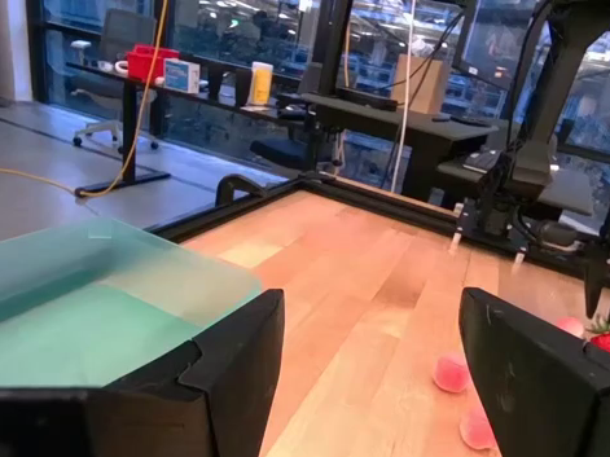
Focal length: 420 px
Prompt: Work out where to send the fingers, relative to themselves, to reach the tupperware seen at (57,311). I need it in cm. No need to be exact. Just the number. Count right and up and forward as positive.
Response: (-24, -12, +21)

